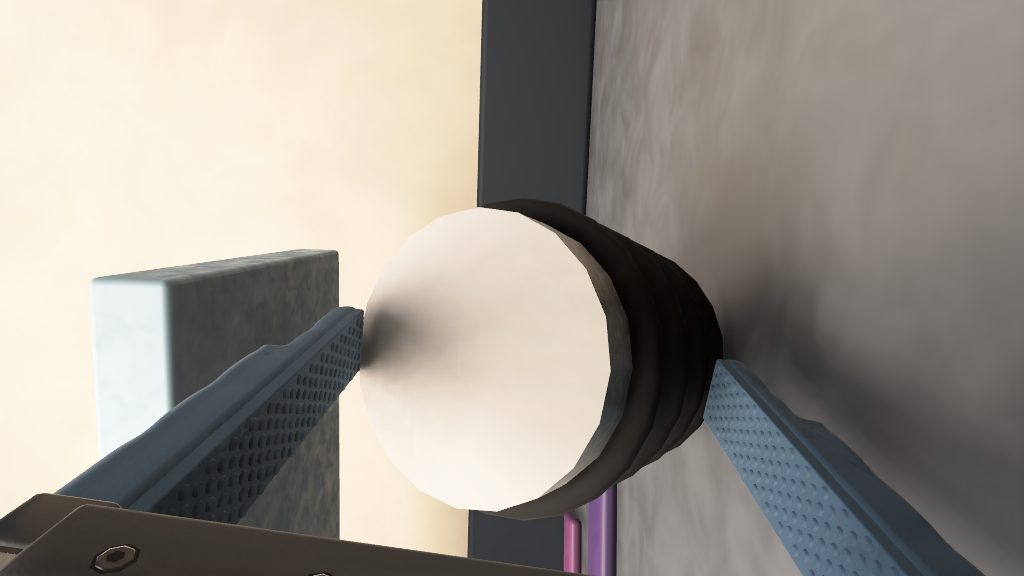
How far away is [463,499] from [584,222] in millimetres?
101

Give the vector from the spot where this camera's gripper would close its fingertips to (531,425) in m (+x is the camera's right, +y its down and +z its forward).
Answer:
(-0.003, 0.014, -0.034)

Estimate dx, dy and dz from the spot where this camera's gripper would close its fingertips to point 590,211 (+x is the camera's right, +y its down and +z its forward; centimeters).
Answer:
(10.6, -14.0, 61.1)

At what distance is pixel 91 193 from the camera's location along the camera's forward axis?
1.517 meters

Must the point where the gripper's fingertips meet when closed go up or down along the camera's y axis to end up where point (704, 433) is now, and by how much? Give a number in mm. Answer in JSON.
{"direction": "down", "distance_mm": 53}

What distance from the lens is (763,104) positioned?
0.821 ft

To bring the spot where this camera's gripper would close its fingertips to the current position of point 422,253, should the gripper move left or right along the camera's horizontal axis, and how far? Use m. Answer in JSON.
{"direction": "left", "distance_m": 0.041}

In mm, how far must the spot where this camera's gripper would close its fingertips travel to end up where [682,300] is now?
79

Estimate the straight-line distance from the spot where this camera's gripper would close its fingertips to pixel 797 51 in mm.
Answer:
161

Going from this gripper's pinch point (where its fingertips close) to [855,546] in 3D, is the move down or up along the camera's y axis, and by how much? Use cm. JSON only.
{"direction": "down", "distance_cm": 2.5}

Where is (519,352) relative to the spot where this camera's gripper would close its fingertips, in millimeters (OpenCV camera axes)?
(-6, -8, -30)

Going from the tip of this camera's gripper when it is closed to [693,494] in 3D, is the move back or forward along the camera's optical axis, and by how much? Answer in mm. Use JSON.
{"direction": "forward", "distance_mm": 119}

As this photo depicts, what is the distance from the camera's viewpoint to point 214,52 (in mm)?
1470

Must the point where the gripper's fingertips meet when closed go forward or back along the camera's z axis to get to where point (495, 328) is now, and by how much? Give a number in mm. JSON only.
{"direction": "back", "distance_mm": 24}

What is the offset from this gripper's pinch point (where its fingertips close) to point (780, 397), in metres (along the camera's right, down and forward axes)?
(0.099, 0.016, 0.019)

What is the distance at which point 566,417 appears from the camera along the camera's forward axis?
167mm

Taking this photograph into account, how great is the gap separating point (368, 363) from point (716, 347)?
6.50 inches

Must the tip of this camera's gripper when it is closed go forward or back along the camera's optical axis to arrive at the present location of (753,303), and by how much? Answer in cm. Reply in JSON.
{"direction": "forward", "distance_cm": 4.7}

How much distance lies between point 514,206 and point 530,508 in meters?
0.107

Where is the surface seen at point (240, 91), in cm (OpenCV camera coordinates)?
(-72.0, -52.1, 148.2)
